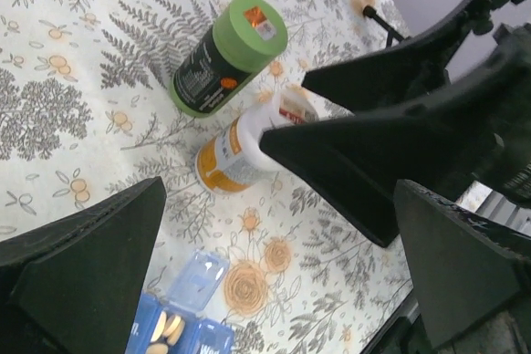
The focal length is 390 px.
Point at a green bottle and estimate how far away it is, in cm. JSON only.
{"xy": [242, 43], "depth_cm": 26.0}
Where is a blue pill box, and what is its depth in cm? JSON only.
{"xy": [207, 338], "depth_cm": 25.7}
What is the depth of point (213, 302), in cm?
29.0
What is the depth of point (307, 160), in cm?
19.1
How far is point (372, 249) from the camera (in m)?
0.411
